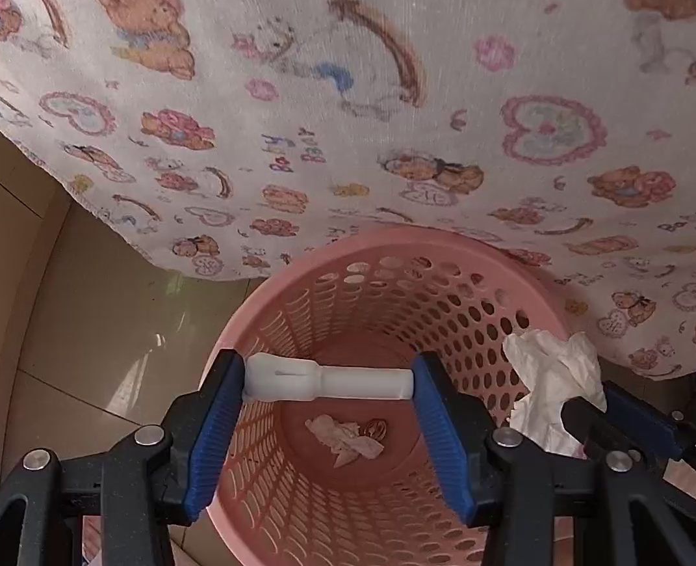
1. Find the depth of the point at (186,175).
The point at (186,175) sits about 17.9 cm away.
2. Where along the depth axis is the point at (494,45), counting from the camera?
Estimated at 7.0 cm.
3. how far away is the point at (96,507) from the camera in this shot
Depth: 6.1 cm.
